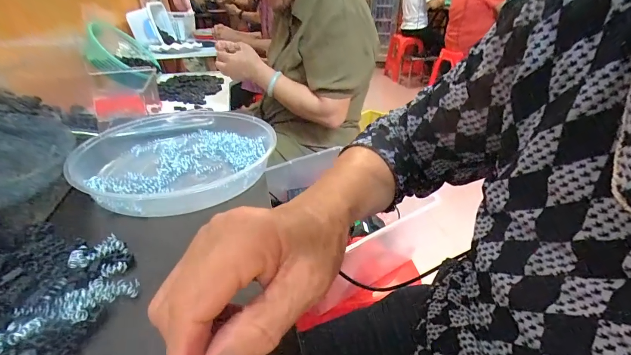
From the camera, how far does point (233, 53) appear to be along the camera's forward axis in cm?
83.4

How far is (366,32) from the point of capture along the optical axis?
816mm

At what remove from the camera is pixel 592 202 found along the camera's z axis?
0.545 ft

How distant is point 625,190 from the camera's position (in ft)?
0.49

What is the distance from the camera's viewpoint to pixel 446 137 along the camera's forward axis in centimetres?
27.8

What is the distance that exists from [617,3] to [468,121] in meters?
0.11

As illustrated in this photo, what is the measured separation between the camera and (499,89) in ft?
0.74

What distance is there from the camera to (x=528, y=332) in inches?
7.43

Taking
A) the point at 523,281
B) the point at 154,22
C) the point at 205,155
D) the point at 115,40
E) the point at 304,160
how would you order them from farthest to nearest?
the point at 154,22 > the point at 115,40 > the point at 304,160 > the point at 205,155 > the point at 523,281

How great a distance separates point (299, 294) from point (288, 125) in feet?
2.73

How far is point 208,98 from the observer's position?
105.7 cm

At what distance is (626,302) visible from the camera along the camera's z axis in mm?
149

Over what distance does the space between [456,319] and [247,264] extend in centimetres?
20.4

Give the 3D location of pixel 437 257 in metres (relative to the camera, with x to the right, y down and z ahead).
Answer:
(0.242, 0.160, 0.640)

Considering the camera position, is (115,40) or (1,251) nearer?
(1,251)

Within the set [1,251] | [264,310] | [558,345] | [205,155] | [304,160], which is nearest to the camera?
[264,310]

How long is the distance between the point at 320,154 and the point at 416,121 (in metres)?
0.46

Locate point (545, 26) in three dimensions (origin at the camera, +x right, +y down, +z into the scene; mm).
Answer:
(132, -87, 185)

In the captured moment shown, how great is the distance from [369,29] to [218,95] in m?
0.55

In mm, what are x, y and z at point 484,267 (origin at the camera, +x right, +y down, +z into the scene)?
(121, 64, 230)

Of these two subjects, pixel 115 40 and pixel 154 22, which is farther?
pixel 154 22

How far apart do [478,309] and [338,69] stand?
652 millimetres

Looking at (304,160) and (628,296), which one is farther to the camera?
(304,160)
